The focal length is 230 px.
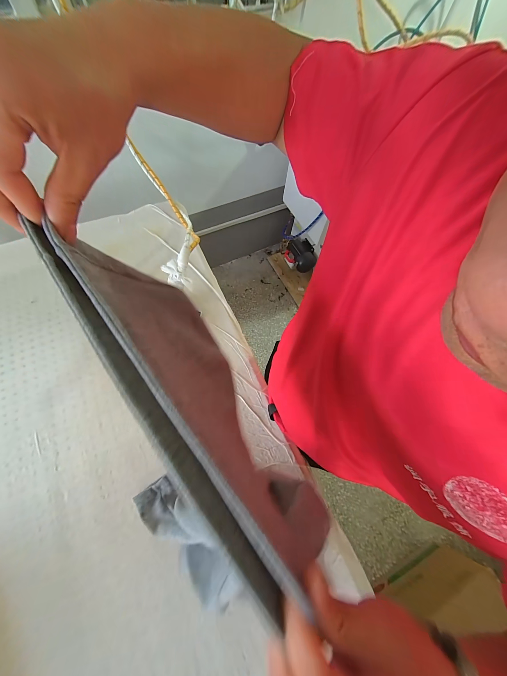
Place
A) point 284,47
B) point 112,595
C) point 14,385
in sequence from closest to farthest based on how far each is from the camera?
point 284,47 → point 112,595 → point 14,385

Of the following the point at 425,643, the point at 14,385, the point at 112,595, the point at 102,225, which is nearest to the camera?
the point at 425,643

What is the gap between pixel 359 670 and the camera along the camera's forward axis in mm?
122

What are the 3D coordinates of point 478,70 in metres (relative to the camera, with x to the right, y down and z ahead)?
(0.159, -0.189, 0.165)

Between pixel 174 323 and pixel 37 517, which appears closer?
pixel 174 323

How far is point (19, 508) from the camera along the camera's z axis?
0.49 metres

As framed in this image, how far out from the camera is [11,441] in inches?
21.38

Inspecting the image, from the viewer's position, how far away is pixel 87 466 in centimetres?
53.2

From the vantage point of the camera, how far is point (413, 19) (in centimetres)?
89.7

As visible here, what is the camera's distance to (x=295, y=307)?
1.62 m

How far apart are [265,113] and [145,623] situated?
0.83 metres

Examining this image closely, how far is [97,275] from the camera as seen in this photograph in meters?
0.18

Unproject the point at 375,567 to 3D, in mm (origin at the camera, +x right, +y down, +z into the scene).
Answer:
(632, 1182, 1208)

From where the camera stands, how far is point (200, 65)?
21.0 centimetres

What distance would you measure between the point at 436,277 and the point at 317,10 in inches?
44.11

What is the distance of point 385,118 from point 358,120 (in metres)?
0.03

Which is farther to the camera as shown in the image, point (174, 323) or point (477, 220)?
point (174, 323)

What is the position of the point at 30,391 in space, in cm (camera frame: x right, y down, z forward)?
(-55.9, 13.5, 58.6)

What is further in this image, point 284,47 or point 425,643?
point 284,47

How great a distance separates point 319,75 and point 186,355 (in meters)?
0.31

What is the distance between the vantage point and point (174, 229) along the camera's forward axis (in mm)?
797

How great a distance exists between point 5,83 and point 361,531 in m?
1.76

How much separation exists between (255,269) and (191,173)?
0.76 meters
